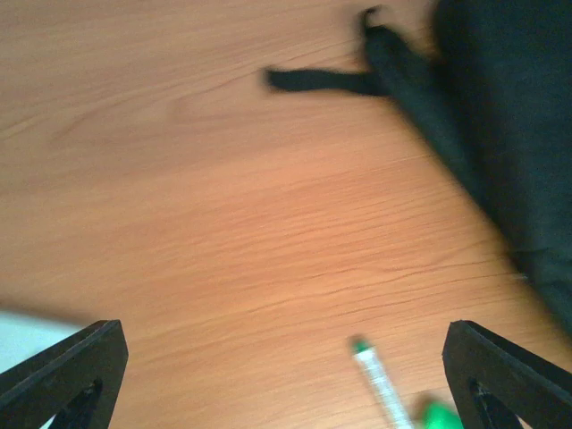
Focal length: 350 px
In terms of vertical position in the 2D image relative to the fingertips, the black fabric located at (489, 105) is further up.
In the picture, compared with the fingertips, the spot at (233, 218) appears higher.
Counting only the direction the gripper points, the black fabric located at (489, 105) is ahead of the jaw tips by 22 centimeters.
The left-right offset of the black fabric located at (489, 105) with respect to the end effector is 17 centimeters right.
